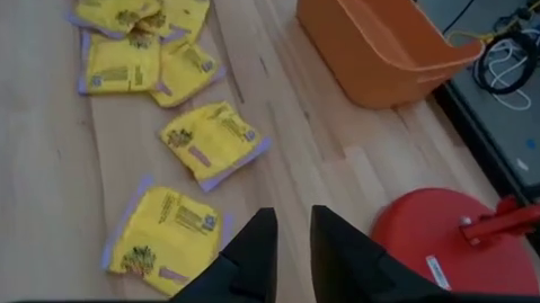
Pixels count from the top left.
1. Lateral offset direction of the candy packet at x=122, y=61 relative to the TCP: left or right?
left
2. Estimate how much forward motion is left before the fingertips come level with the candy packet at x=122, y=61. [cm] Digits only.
27.3
